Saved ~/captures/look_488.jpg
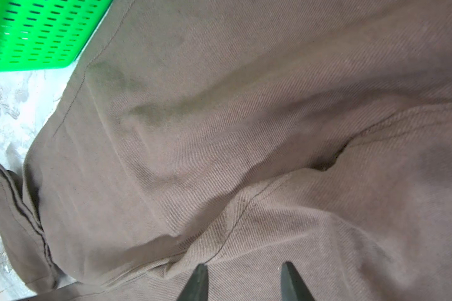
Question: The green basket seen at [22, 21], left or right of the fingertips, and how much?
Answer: My estimate is 6.3 in to the left.

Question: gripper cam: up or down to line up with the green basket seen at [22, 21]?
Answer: Camera frame says up.

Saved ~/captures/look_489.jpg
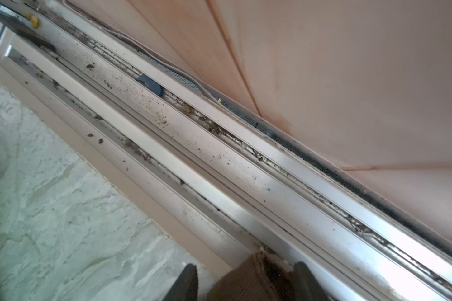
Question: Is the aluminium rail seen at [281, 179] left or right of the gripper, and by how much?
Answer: Estimate: 1.2 in to the right.

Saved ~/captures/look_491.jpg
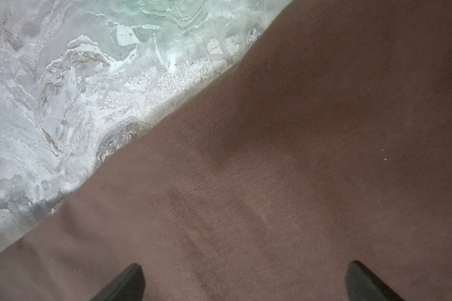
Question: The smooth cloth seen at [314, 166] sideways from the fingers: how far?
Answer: Approximately 2.1 in to the right.

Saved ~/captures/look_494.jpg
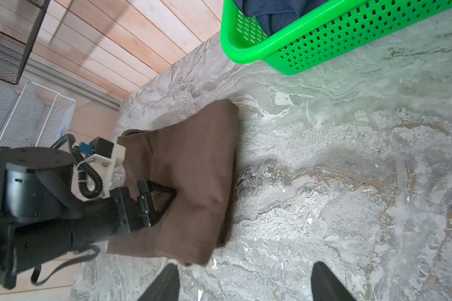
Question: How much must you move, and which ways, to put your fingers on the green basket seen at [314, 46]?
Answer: The move is 3.3 in to the right, 3.3 in up and 7.7 in forward.

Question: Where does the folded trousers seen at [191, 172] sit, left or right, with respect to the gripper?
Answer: Pretty sure it's left.

